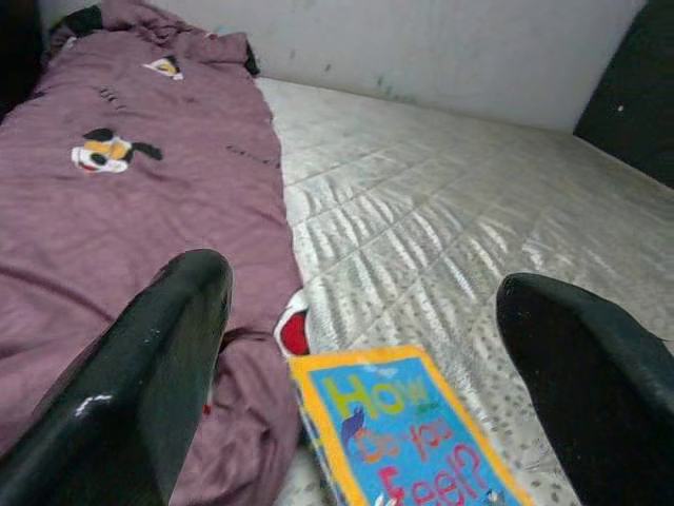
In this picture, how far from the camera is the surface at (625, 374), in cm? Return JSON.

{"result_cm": 6.0}

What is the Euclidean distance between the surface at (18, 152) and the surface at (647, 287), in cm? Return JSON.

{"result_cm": 98.5}

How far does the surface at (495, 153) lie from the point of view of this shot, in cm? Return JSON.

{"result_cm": 120.3}

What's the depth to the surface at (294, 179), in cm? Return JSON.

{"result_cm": 74.5}

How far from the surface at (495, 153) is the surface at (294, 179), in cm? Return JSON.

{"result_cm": 71.0}

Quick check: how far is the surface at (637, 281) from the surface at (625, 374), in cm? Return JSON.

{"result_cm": 81.6}

